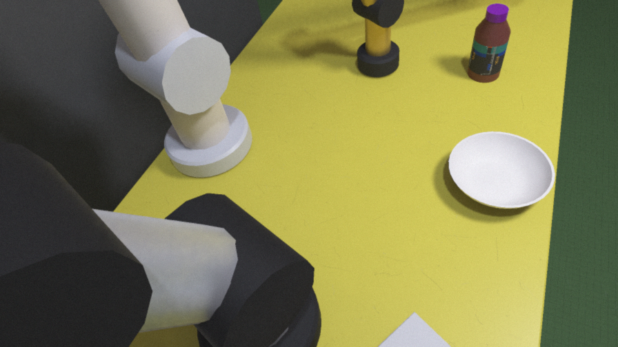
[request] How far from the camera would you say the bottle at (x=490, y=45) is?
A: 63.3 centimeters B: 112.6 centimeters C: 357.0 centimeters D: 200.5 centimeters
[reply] A
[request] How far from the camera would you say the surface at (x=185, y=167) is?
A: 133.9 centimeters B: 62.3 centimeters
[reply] B
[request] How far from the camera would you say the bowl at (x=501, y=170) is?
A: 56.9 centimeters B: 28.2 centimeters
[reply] A
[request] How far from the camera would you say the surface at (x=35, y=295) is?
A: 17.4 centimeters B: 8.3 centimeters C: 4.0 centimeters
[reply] A
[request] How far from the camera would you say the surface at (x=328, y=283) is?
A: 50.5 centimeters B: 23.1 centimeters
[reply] A
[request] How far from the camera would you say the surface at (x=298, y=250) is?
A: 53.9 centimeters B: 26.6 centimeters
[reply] A
